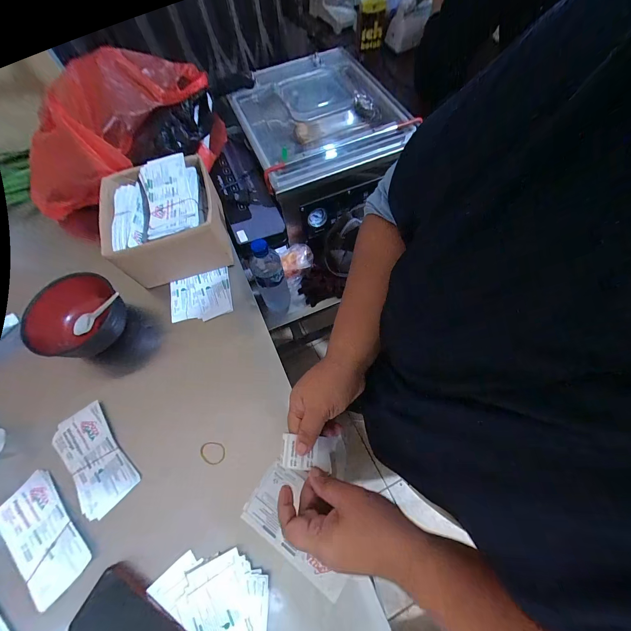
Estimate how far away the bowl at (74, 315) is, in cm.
47.5
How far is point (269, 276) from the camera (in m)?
0.606
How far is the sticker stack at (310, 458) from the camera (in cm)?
32.1
